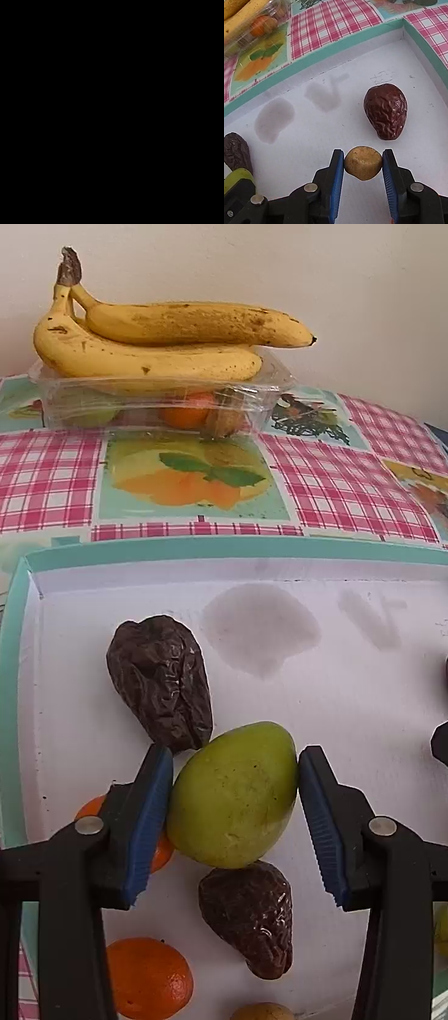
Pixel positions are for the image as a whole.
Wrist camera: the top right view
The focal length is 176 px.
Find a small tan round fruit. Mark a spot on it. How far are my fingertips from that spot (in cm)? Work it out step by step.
Where the fingertips would meet: at (362, 157), depth ≈ 12.9 cm
Small tan round fruit: at (363, 165), depth ≈ 11.1 cm
Ahead = object depth - fingertip depth = 11.1 - 12.9 = -1.8 cm
Right of the fingertips ≈ 0.1 cm
Down from the fingertips ≈ 0.0 cm
Total distance = √(ahead² + right² + down²) = √((-1.8)² + 0.1² + 0.0²) = 1.8 cm
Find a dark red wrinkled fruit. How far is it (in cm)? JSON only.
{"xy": [386, 112], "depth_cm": 12.8}
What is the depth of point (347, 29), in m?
0.20
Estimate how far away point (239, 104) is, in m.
0.18
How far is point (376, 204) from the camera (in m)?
0.13
